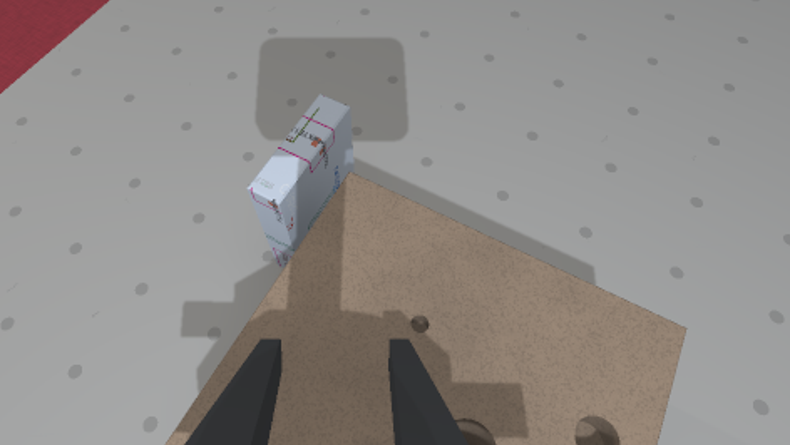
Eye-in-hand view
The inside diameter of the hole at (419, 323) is 0.6 centimetres.
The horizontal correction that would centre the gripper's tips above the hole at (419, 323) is 3.0 centimetres.
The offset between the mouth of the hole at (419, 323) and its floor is 0.7 centimetres.
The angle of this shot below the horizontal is 63 degrees.
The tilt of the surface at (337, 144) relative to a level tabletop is 90 degrees.
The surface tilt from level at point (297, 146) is 0 degrees.
